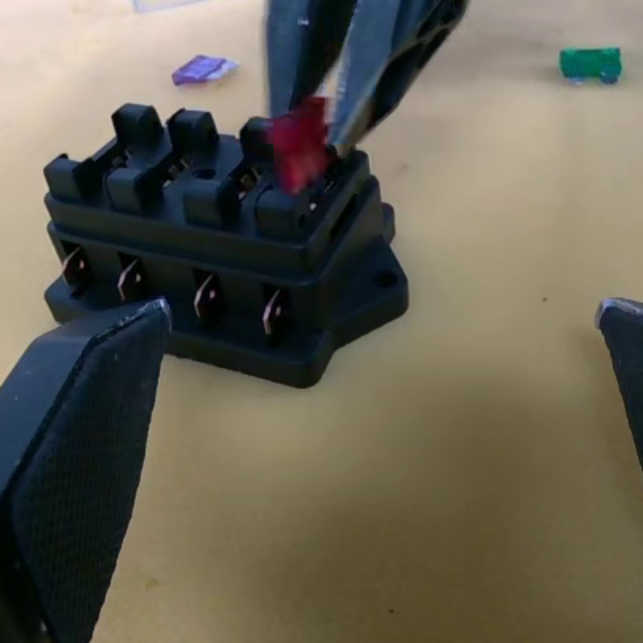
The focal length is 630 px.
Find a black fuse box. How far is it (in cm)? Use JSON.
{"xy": [272, 279], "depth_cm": 11.7}
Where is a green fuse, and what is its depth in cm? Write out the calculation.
Position in the image: (578, 63)
Opposite edges: (560, 66), (621, 66)
Size in the image = 621 − 560 = 61 px
Real size ≈ 1.9 cm
Depth = focal length × real size / size in the image = 630 × 1.9 / 61 = 19.6 cm
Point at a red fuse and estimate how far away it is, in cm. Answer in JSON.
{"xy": [301, 152], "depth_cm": 11.8}
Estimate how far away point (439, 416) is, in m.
0.111
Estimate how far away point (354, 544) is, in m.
0.096
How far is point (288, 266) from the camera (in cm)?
11.6
